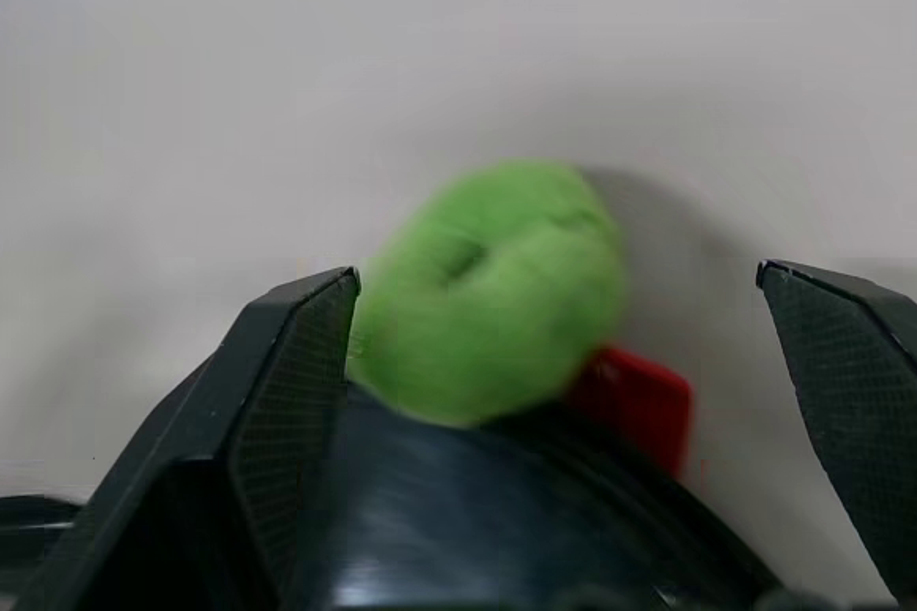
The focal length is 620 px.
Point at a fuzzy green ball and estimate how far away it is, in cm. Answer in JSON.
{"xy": [491, 288], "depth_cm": 10.5}
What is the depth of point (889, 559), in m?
0.071
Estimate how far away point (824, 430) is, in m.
0.085
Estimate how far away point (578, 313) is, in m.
0.105
